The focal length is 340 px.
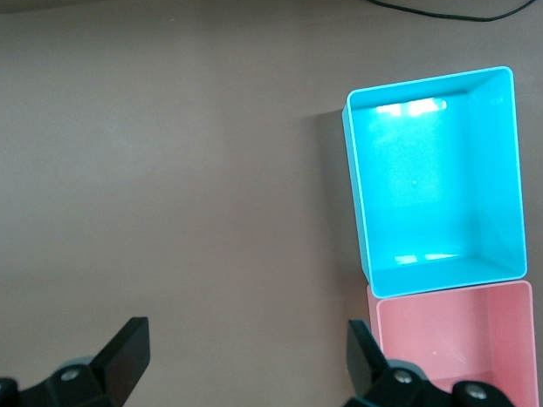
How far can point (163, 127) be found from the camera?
0.61 m

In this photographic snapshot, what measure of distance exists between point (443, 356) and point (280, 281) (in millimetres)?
348

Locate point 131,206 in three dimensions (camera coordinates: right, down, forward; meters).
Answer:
(-0.262, 0.006, 0.631)

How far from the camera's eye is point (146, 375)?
26.14 inches

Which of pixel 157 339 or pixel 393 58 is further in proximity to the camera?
pixel 157 339

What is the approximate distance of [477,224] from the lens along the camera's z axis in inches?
24.34

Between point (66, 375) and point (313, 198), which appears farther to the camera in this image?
point (313, 198)

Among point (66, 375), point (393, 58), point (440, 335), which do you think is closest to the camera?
point (66, 375)

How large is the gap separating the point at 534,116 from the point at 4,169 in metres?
0.97

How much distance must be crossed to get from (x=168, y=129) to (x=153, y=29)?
17.8 centimetres

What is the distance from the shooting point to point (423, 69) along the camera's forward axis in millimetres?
592

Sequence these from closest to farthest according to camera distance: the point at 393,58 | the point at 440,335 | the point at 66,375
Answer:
the point at 66,375
the point at 393,58
the point at 440,335

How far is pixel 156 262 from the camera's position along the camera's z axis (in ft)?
2.10

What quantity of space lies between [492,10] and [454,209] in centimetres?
35.2

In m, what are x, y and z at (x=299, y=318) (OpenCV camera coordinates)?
(0.054, 0.220, 0.645)

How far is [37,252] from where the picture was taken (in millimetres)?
644

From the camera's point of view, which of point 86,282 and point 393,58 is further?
point 86,282

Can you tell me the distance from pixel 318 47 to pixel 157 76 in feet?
0.95

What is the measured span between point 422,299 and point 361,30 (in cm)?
50.5

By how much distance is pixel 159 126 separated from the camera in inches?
24.19

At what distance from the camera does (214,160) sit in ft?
2.03

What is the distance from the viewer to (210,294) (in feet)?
2.11

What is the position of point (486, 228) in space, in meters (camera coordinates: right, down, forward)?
(0.388, 0.046, 0.601)
